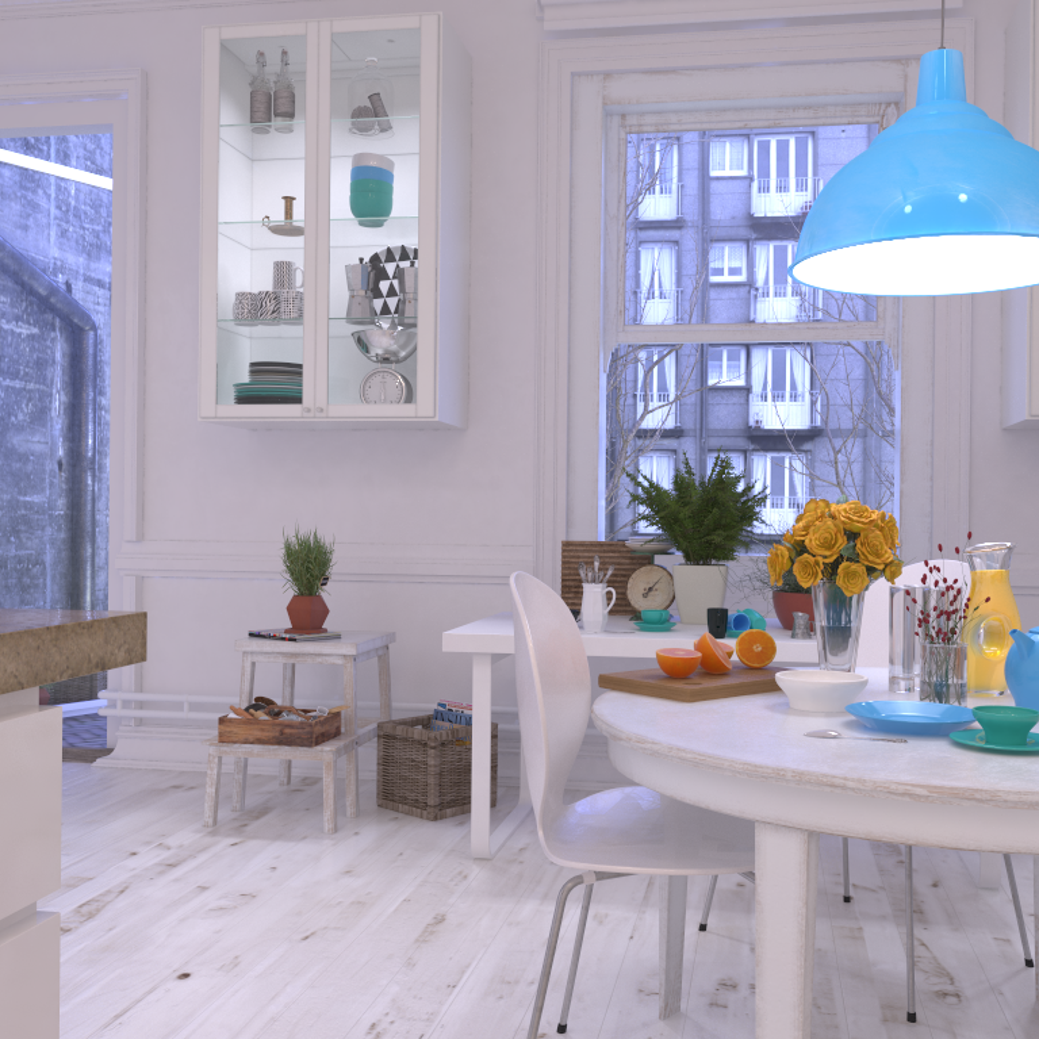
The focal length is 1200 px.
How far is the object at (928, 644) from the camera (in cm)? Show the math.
Endpoints: (925, 586), (925, 699)
Actual span: about 20.3 cm
Span in the image = 699 - 586 = 113 px
Depth = focal length * actual span / span in the image = 1200 * 20.3 / 113 = 215.6 cm
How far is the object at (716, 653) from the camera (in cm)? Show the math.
Endpoints: (657, 659), (776, 648)
Actual span: about 21.8 cm
Span in the image = sqrt((776 - 657)^2 + (659 - 648)^2) = 120 px
Depth = focal length * actual span / span in the image = 1200 * 21.8 / 120 = 218.0 cm
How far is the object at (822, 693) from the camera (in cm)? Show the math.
Endpoints: (775, 679), (866, 686)
Actual span: about 14.6 cm
Span in the image = sqrt((866 - 775)^2 + (686 - 679)^2) = 91 px
Depth = focal length * actual span / span in the image = 1200 * 14.6 / 91 = 192.5 cm
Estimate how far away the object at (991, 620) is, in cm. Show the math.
Endpoints: (991, 542), (991, 696)
Actual span: about 27.0 cm
Span in the image = 696 - 542 = 154 px
Depth = focal length * actual span / span in the image = 1200 * 27.0 / 154 = 210.4 cm
